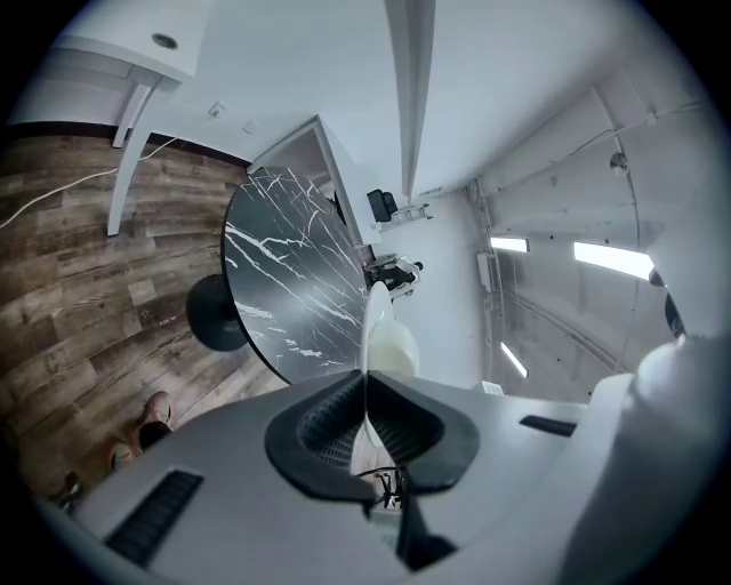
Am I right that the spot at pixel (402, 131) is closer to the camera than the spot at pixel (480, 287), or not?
yes

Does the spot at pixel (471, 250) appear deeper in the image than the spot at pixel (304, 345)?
yes

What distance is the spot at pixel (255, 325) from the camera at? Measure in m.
approx. 0.27 m

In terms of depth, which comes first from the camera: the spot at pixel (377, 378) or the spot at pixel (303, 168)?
the spot at pixel (377, 378)

